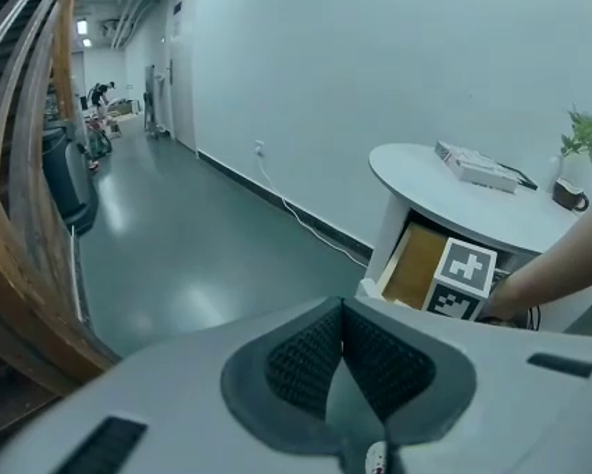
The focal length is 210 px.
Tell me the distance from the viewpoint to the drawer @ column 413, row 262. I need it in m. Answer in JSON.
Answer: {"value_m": 0.495}
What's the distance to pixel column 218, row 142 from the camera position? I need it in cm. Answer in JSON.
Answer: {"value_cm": 184.2}
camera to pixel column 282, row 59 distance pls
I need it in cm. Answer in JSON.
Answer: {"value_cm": 95.9}
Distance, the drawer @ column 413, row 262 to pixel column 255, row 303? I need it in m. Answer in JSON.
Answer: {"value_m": 0.756}
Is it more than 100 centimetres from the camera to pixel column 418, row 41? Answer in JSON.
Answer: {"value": false}
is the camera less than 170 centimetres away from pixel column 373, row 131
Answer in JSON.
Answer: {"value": true}
